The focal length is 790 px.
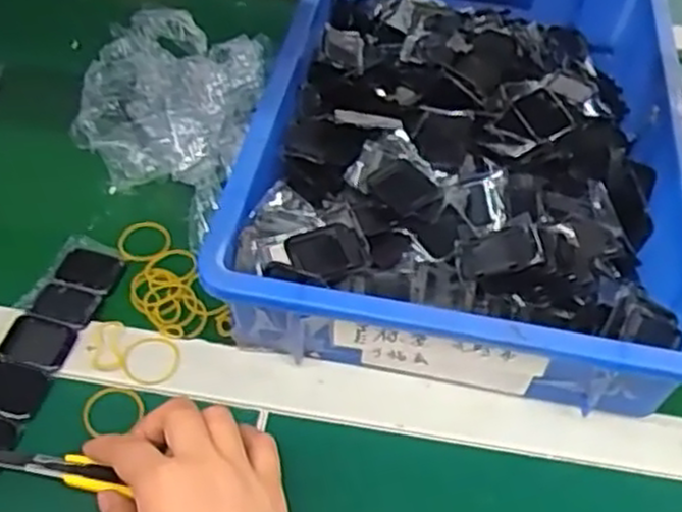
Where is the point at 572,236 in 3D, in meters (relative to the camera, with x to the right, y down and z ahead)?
(0.143, -0.012, 0.491)

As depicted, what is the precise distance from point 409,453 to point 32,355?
22.8 centimetres

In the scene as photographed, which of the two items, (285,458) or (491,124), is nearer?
(285,458)

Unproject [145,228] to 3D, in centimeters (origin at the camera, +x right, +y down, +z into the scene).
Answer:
(-13.6, -1.9, 55.3)

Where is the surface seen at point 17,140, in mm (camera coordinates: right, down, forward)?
(-257, -92, 637)

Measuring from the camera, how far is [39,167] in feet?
2.13

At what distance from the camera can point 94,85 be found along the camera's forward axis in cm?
58.2

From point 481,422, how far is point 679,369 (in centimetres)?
11.3

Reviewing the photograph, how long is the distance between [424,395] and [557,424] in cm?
7.9

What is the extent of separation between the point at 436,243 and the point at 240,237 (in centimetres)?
11.7

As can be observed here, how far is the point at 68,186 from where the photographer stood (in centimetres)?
65.5

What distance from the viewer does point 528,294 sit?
471 millimetres

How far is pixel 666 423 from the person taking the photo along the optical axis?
18.63 inches

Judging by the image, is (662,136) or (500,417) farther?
(662,136)

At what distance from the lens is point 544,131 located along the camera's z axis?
0.56 metres

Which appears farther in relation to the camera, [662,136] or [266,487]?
[662,136]

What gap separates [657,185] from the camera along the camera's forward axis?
0.55 m

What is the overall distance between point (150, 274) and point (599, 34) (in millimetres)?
471

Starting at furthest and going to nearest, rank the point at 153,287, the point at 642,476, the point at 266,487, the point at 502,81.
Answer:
1. the point at 502,81
2. the point at 153,287
3. the point at 642,476
4. the point at 266,487

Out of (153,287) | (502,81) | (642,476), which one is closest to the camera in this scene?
(642,476)

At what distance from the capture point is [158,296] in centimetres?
51.1

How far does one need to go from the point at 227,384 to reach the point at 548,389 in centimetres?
18.9

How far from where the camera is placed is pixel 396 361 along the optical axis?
0.47 m
